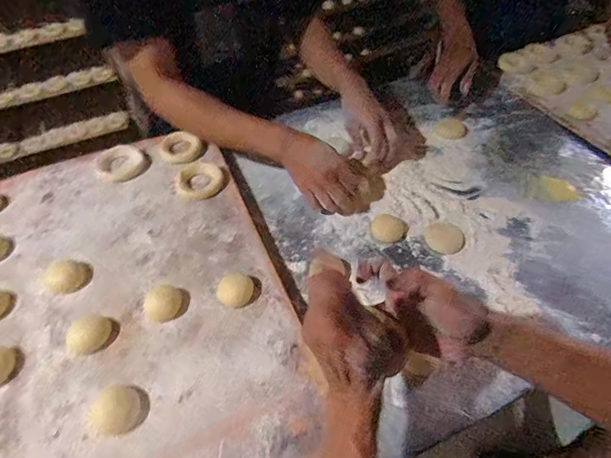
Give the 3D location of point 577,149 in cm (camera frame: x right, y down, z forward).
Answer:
(51.6, -15.2, 71.9)

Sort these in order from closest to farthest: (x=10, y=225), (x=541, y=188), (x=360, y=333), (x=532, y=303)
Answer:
(x=360, y=333) < (x=532, y=303) < (x=10, y=225) < (x=541, y=188)

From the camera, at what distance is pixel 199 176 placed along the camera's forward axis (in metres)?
0.634

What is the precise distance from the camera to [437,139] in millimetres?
755

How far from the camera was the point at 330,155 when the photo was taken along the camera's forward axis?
1.951 feet

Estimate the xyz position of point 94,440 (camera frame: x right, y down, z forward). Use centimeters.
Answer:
(-22.7, 22.8, 40.9)

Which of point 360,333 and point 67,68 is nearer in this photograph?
point 360,333

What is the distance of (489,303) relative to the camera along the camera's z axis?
530mm

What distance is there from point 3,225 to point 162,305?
309 mm

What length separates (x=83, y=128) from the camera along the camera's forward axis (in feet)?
5.117

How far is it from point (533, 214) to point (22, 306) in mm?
766

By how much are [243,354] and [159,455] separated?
133mm

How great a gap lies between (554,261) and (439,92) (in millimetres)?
423

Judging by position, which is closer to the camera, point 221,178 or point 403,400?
point 403,400

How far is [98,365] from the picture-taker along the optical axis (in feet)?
1.494

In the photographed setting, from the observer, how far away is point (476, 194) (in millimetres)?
655

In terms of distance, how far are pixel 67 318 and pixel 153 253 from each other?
0.134 metres

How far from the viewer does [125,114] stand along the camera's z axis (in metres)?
1.610

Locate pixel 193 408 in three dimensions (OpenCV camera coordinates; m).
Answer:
(-0.126, 0.203, 0.426)

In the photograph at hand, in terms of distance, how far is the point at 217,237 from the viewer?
57.3cm

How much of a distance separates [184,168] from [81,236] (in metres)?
0.188

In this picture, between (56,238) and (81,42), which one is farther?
(81,42)

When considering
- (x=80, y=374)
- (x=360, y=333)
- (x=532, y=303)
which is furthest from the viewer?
(x=532, y=303)
